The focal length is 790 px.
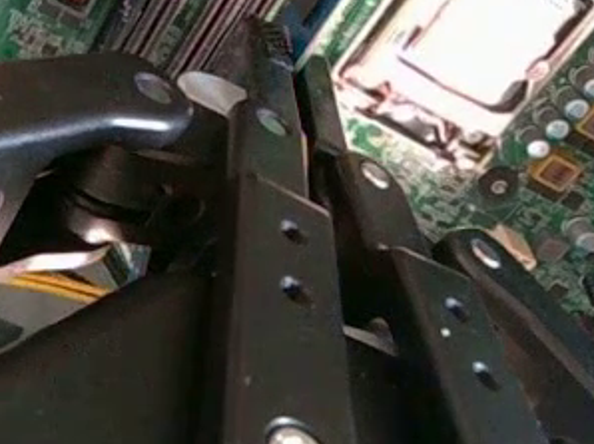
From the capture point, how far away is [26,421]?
6.7cm

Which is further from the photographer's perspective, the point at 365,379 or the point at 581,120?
the point at 581,120

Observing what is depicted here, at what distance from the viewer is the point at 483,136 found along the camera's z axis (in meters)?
0.22

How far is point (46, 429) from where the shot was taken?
2.64 inches

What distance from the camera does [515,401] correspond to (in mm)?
90

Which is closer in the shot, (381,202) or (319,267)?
(319,267)

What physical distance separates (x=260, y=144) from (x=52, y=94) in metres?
0.03

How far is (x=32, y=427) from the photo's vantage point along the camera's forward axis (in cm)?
6.7

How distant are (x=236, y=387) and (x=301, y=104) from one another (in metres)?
0.09

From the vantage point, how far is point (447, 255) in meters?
0.12

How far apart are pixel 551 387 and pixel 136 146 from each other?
6.4 cm

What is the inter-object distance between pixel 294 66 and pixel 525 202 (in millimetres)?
111

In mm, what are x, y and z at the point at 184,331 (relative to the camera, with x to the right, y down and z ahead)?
(-12, 11, 85)

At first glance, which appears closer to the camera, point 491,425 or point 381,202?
point 491,425

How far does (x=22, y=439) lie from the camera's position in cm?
6.5

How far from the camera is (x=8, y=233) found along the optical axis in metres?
0.10

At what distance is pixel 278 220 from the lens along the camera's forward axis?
0.323 ft

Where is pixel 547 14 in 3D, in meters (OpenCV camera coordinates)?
(0.062, -0.052, 0.200)

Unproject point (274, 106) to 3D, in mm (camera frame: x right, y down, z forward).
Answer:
(-4, -19, 132)

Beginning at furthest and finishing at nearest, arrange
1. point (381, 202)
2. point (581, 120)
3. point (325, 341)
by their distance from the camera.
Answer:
point (581, 120) → point (381, 202) → point (325, 341)

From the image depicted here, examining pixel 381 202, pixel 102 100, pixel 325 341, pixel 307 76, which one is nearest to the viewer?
pixel 325 341

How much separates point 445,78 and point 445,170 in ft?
0.11

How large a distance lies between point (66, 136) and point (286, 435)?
4.8 cm
